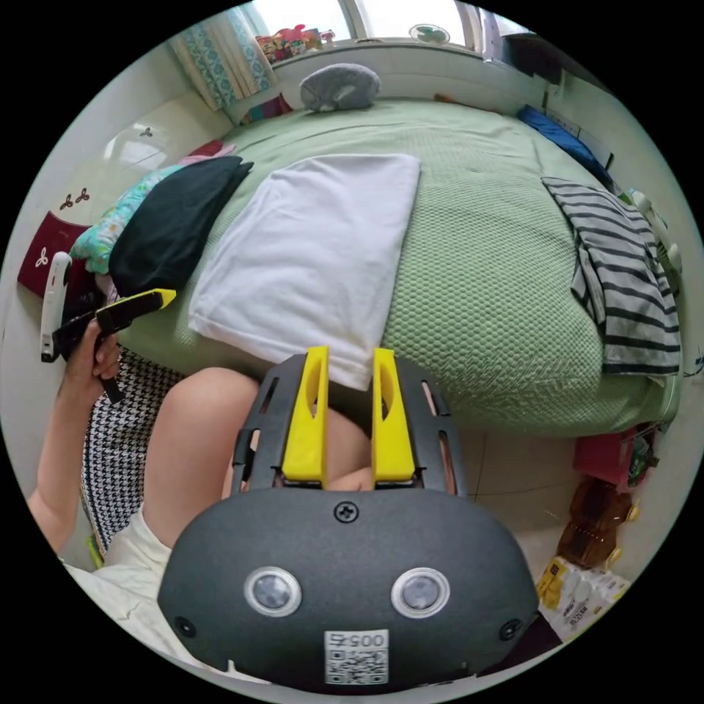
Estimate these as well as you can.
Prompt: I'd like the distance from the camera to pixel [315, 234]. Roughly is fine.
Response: Its depth is about 0.24m.

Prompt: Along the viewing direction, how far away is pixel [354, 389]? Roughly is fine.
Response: Roughly 0.22m from the viewpoint.

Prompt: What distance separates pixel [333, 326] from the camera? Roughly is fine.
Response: Maybe 0.21m.

